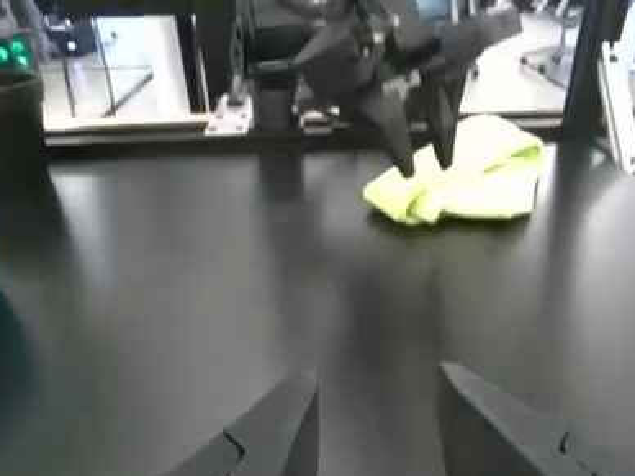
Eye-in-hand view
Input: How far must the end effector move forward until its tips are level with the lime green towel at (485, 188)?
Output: 363 millimetres
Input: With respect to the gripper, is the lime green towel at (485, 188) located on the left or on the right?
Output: Right
